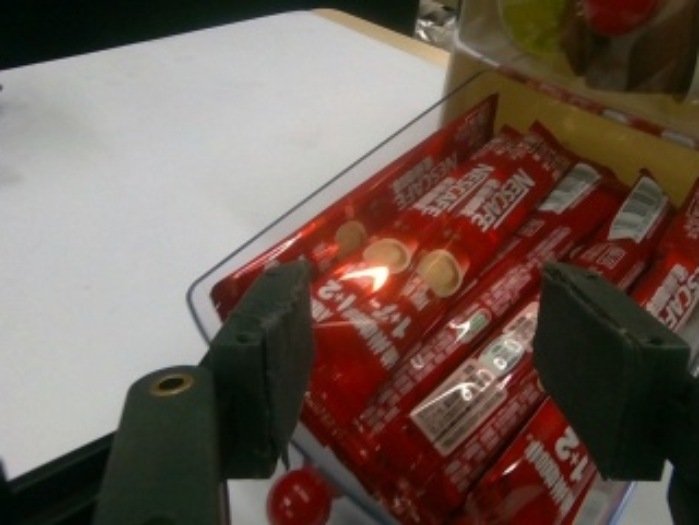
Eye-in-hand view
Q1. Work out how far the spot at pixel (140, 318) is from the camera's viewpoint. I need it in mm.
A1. 213 millimeters

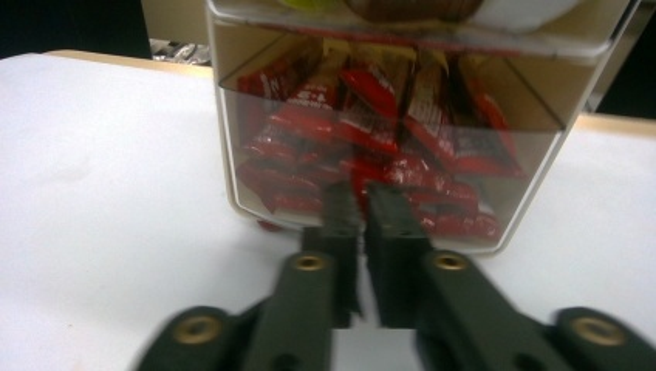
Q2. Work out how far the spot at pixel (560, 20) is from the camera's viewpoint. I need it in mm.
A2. 100 millimeters

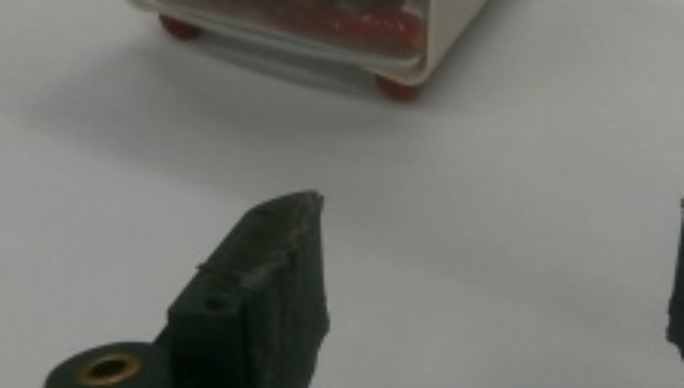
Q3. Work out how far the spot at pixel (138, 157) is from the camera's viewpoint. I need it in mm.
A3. 219 millimeters

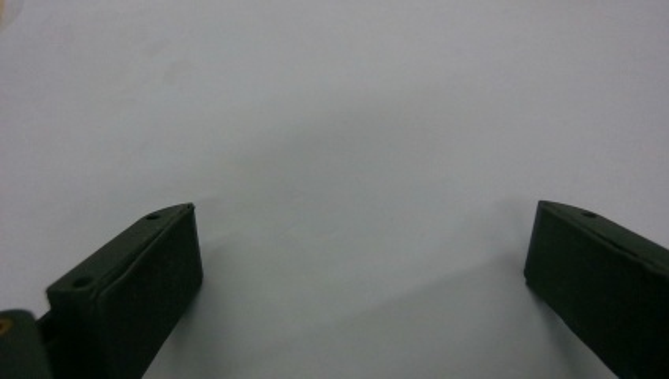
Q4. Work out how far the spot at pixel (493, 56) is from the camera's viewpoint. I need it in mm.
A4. 142 millimeters

